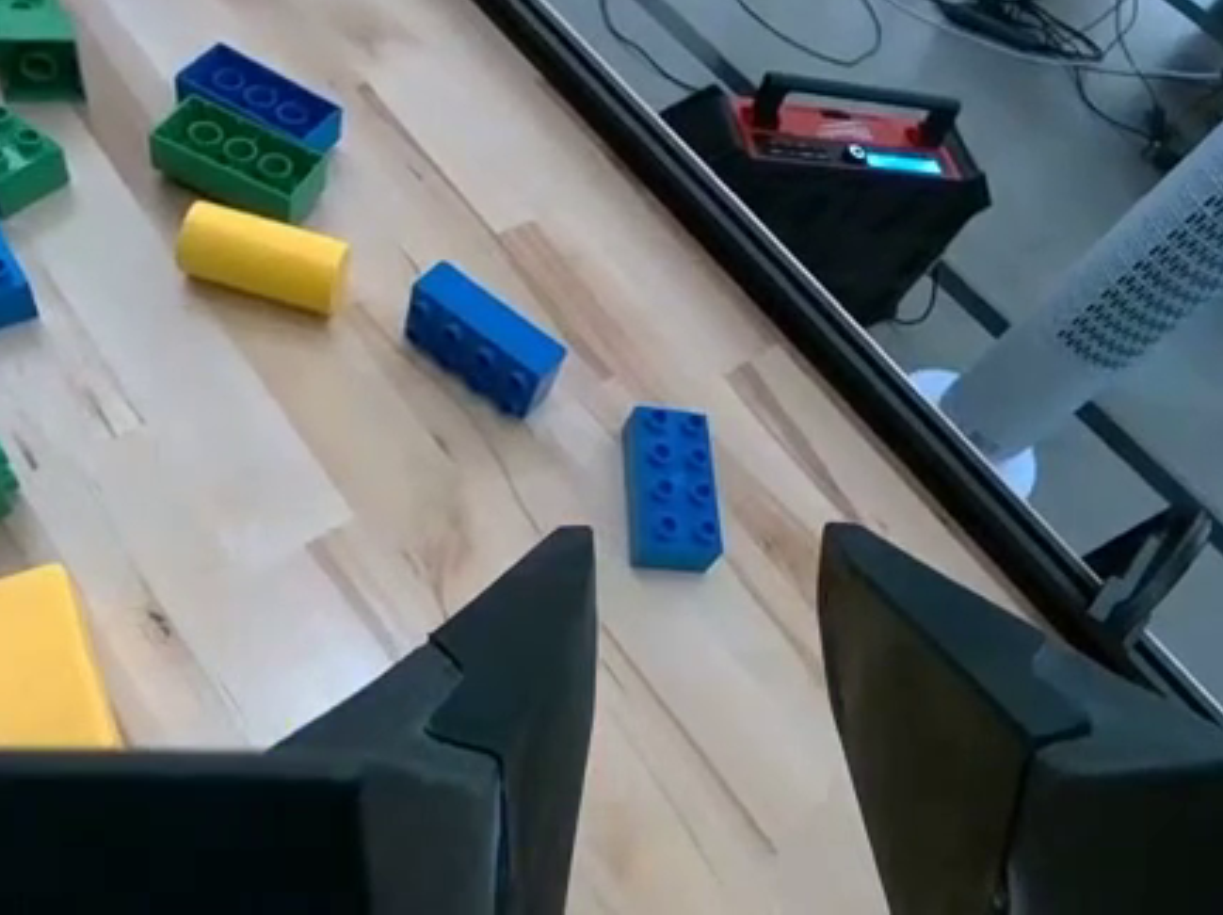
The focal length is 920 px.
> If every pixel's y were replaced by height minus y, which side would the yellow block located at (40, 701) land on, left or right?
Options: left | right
left
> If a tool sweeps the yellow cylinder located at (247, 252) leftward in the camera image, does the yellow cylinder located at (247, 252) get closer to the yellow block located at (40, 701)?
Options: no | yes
yes
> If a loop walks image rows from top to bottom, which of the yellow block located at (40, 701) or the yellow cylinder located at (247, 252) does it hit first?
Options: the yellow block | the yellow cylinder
the yellow cylinder
